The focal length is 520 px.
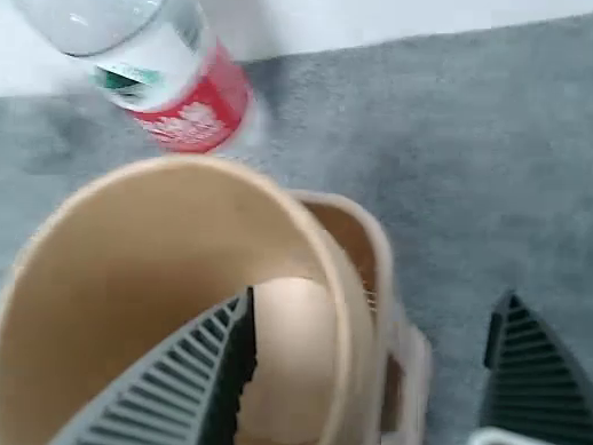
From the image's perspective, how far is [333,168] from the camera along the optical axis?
0.268 m

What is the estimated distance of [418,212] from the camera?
0.249m

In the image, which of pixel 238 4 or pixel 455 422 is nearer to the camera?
pixel 455 422

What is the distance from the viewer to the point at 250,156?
0.282m

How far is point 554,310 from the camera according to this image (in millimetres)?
224

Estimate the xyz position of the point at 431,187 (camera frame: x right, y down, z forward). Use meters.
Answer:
(0.065, -0.017, 0.251)

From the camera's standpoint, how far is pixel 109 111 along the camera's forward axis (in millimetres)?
351

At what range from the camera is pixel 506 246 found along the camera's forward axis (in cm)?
23.6

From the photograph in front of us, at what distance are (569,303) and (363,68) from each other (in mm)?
154

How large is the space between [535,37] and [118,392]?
0.259 metres

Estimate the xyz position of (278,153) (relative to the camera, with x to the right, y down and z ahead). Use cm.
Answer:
(-1.0, -3.7, 27.9)

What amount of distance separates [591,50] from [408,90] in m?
0.088

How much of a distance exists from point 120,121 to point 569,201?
0.892ft

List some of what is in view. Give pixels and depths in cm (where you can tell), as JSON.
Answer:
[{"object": "mat", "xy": [537, 142], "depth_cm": 24.5}, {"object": "paper cup", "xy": [125, 269]}, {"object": "bottle", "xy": [160, 74]}]

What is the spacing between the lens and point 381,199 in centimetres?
25.6

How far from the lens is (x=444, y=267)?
239 millimetres
